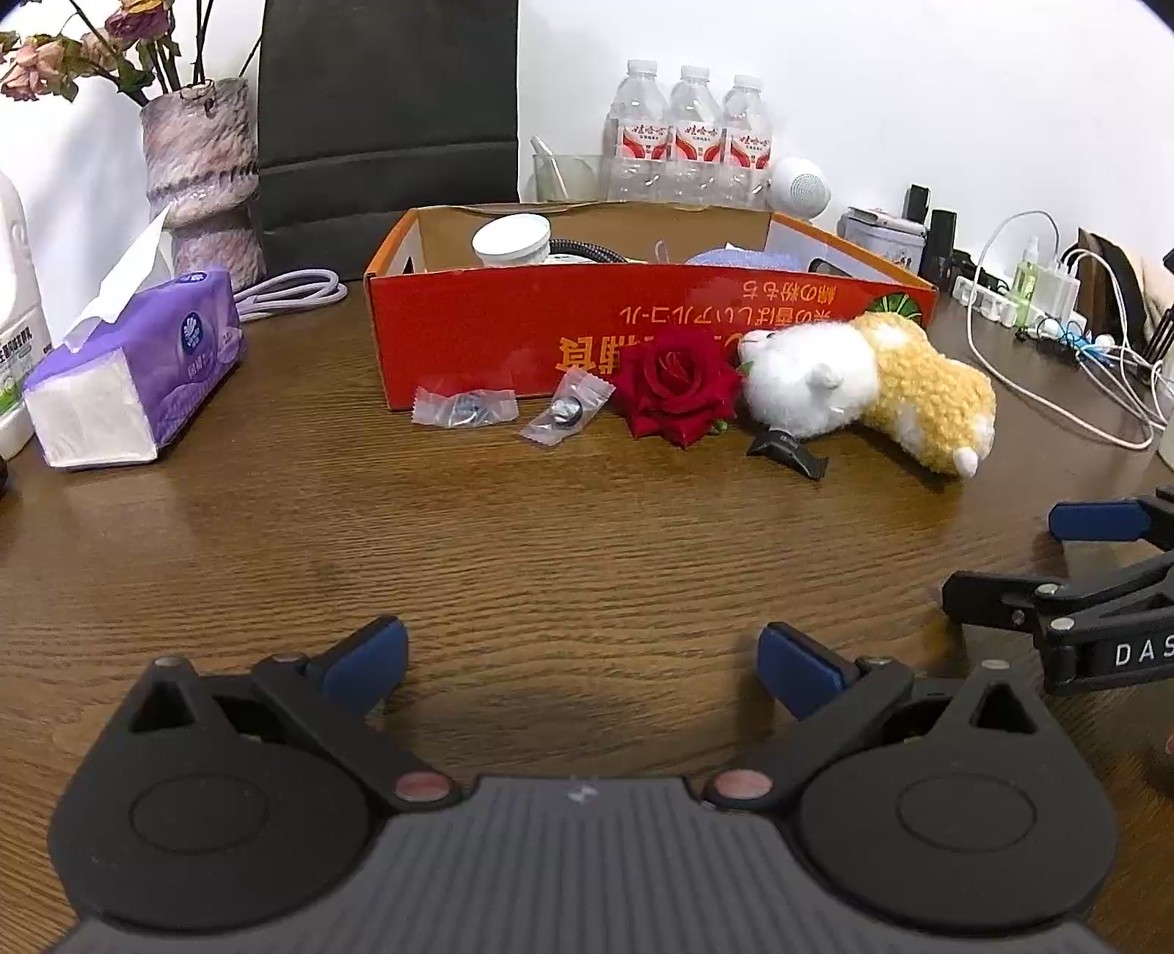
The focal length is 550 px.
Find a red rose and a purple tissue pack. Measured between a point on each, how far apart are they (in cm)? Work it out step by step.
Red rose: at (679, 393), depth ≈ 23.9 cm
Purple tissue pack: at (133, 375), depth ≈ 19.6 cm
Offset across the image ≈ 26.3 cm
Depth offset = 23.9 - 19.6 = 4.3 cm
Total distance = √(offset across the image² + depth offset²) = √(26.3² + 4.3²) = 26.6 cm
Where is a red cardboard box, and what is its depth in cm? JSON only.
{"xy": [489, 321], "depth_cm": 24.2}
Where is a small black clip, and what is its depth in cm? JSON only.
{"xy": [789, 446], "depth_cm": 23.5}
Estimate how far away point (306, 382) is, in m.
0.294
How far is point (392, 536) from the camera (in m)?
0.194
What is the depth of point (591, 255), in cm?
30.0
